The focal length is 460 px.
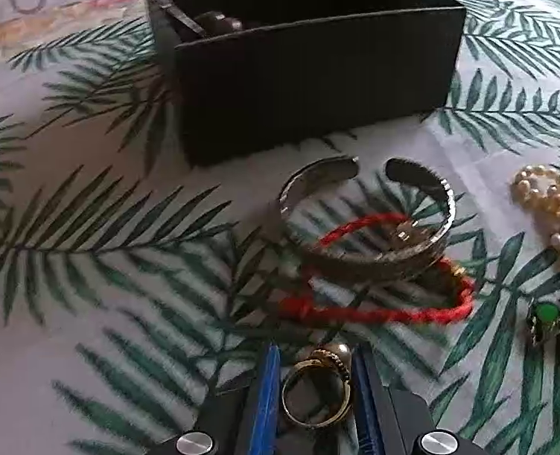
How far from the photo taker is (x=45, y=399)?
12.2 cm

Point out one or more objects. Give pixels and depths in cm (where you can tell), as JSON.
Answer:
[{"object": "palm-leaf cloth", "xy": [35, 258], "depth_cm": 16.0}, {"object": "silver cuff bangle", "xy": [368, 224]}, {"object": "red cord bracelet", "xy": [385, 306]}, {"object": "gold ring", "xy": [316, 389]}]

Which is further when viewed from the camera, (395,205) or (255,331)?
(395,205)

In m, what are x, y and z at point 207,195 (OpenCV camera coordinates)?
(-0.028, -0.013, 0.177)

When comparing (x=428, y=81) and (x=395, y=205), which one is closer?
(x=395, y=205)

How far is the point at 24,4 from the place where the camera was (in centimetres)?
157.5

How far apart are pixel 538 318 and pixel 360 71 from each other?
0.118 m

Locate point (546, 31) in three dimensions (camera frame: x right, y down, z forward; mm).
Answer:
(206, -158, 294)

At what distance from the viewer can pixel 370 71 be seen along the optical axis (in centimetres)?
18.1

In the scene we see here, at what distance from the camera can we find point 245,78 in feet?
0.538

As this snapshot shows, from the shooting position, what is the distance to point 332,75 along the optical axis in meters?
0.177

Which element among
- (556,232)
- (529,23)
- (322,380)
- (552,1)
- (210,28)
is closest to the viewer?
(322,380)

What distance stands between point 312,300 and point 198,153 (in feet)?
0.262

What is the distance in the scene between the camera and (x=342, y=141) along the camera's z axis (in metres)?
0.197

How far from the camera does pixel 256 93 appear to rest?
0.171 m

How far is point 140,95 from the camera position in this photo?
232mm

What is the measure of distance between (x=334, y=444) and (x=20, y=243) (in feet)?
0.464

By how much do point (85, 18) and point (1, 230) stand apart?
1.155m
